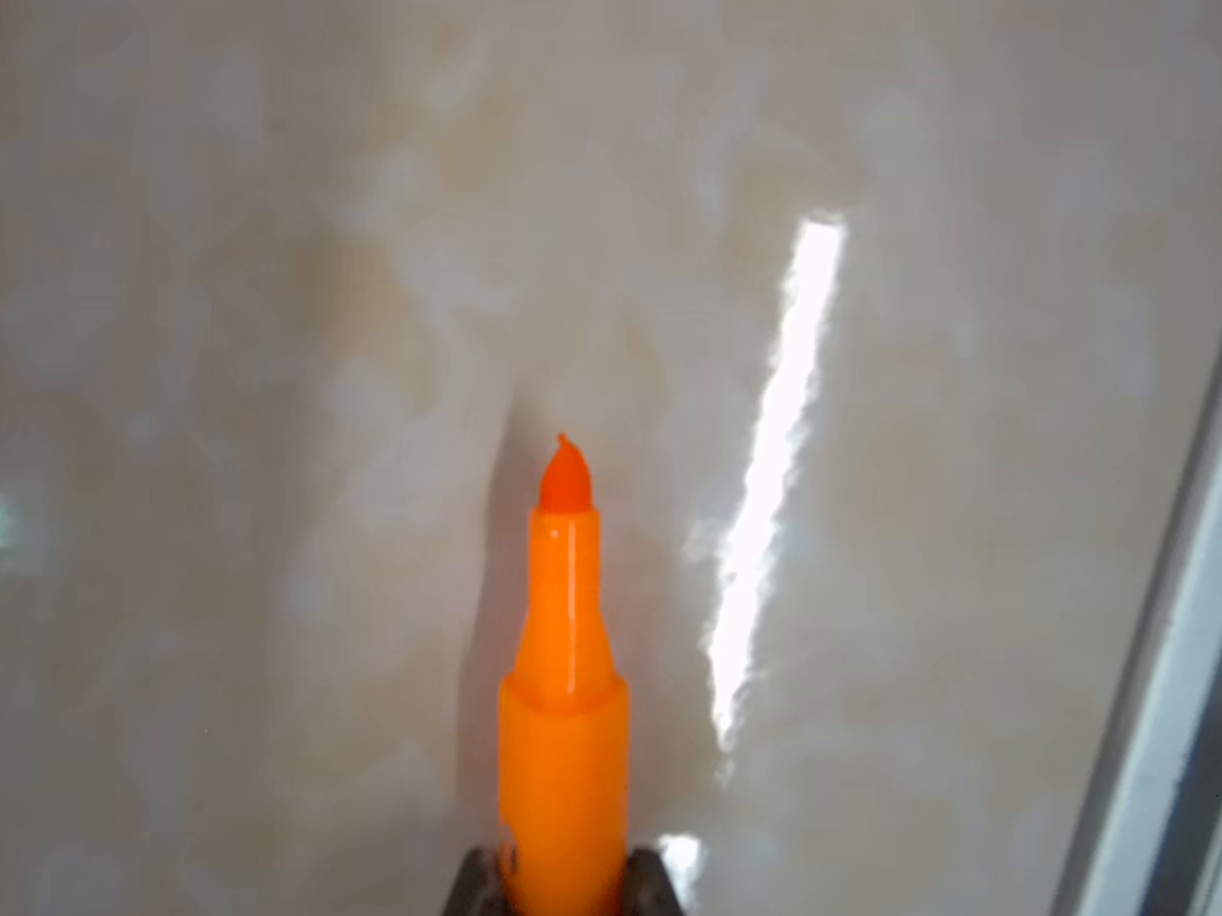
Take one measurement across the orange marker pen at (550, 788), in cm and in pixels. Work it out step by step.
Actual span ≈ 1.4 cm
Edges: (499, 788), (626, 788)
Span in pixels = 626 - 499 = 127 px
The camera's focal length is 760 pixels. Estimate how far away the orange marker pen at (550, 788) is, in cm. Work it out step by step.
Distance = focal length * actual span / span in pixels = 760 * 1.4 / 127 = 8.4 cm
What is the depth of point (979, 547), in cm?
10.2
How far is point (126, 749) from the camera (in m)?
0.100
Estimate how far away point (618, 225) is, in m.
0.094
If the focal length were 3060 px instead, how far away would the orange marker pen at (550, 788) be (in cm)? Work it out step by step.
Distance = focal length * actual span / span in pixels = 3060 * 1.4 / 127 = 33.7 cm
